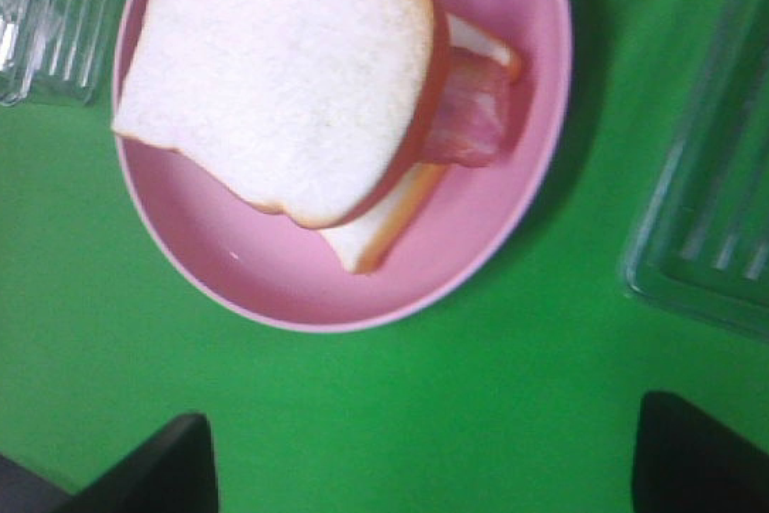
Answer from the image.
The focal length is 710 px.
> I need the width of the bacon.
roughly 26mm
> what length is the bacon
41mm end to end.
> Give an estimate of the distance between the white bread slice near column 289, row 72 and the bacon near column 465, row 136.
Around 70mm.
